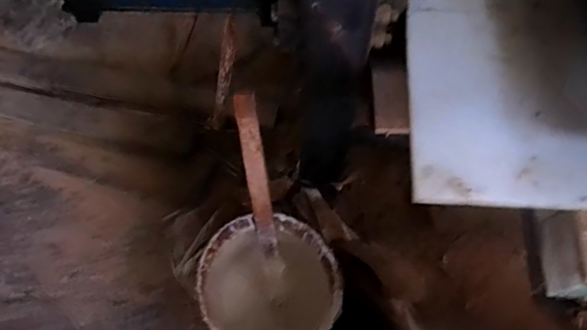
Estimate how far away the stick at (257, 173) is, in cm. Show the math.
Edges: (242, 91), (269, 257)
True size ≈ 32.3 cm
Size in pixels = √((269 - 242)² + (257 - 91)²) = 168 px
Focal length ≈ 470 px
Distance = focal length · true size / size in pixels = 470 · 32.3 / 168 = 90.4 cm
